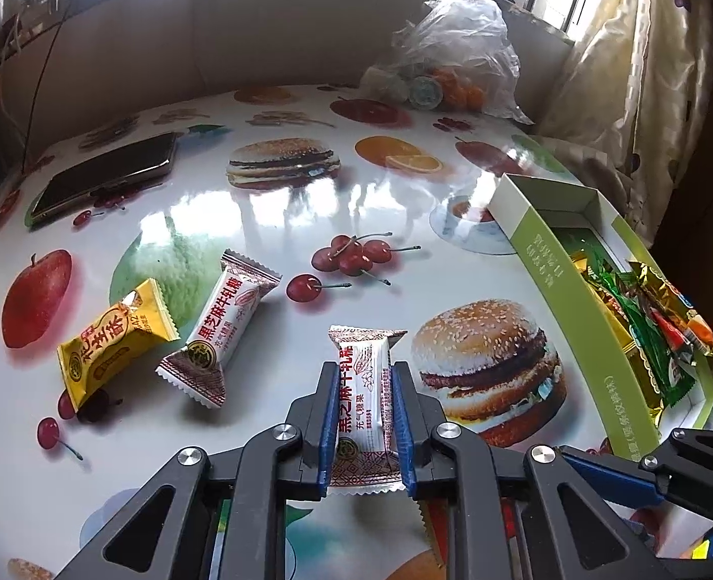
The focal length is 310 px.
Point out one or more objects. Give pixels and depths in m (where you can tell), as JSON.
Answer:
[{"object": "phone", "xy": [105, 177], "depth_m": 0.195}, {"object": "fruit-and-burger print table", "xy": [243, 227], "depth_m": 0.186}, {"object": "curtain", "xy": [642, 80]}, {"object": "yellow packet", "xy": [112, 343], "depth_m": 0.109}]

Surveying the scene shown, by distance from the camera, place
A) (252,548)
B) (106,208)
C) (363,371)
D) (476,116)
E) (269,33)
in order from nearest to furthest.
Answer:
(252,548), (363,371), (106,208), (269,33), (476,116)

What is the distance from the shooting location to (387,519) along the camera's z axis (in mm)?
102

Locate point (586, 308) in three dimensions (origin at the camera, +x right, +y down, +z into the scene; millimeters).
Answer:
(137, 11, 148)

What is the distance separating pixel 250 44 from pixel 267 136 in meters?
0.215

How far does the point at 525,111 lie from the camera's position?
545 mm

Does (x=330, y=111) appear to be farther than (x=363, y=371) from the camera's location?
Yes

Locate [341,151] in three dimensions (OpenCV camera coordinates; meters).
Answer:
(-0.014, -0.123, 0.257)

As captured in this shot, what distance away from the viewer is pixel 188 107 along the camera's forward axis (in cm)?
30.3

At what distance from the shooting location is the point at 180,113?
29.2 centimetres

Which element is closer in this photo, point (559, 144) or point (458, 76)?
point (458, 76)

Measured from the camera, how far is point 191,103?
0.312 meters

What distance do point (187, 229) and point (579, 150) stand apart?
690mm

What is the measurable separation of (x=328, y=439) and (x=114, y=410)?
11.5cm

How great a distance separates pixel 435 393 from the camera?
0.458ft

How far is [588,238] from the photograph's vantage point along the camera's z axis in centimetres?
24.1

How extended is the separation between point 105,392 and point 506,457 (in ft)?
0.567

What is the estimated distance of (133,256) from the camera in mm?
161
